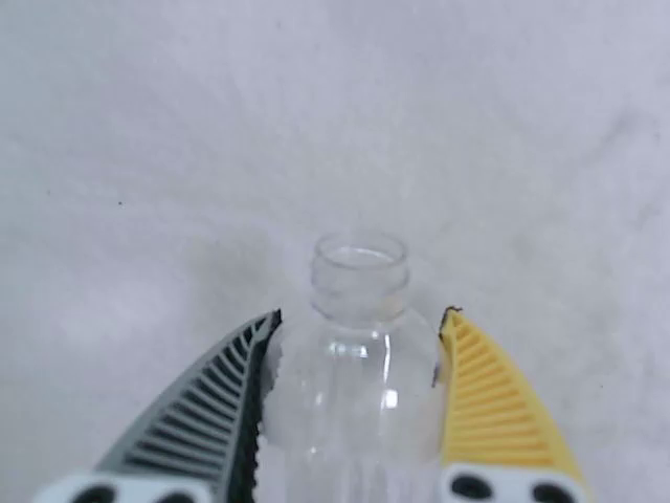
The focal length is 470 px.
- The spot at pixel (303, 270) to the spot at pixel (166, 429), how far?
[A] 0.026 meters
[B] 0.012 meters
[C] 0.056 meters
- C
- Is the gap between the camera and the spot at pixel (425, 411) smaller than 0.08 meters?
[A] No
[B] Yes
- A
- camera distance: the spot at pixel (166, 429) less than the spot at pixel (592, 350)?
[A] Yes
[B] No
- A
